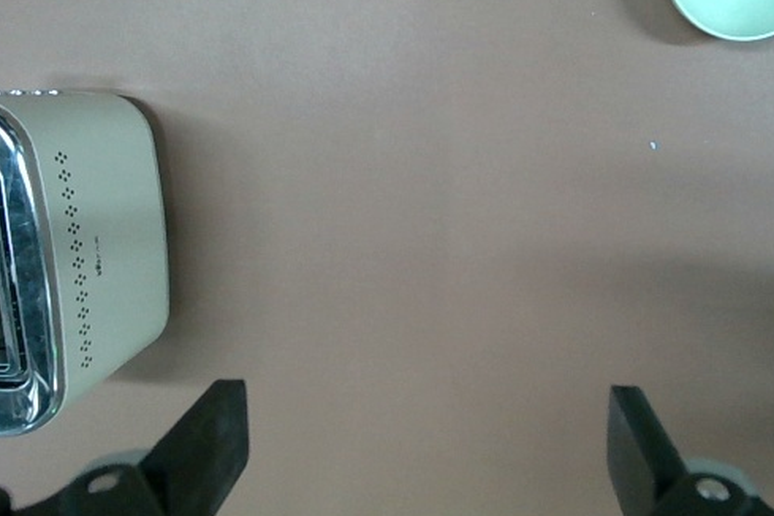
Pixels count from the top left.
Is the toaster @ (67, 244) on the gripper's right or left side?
left

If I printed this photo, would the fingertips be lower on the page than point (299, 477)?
no

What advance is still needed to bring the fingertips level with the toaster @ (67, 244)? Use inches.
11.2 inches

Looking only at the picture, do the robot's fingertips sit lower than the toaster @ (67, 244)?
yes

